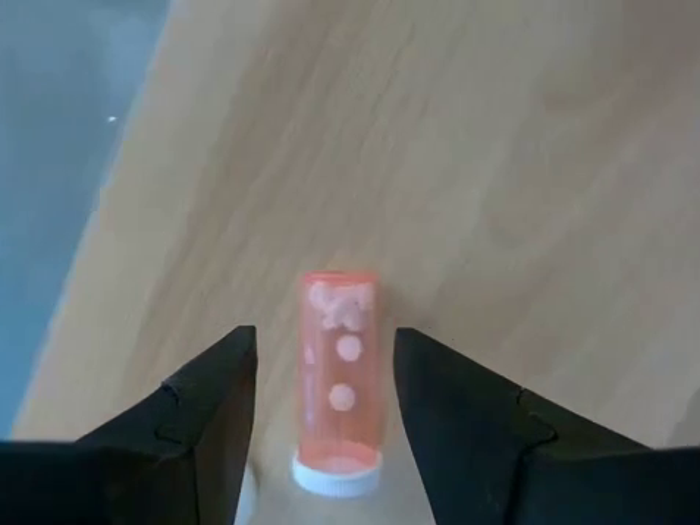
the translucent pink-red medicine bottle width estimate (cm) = 2.6
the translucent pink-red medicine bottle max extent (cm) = 6.9
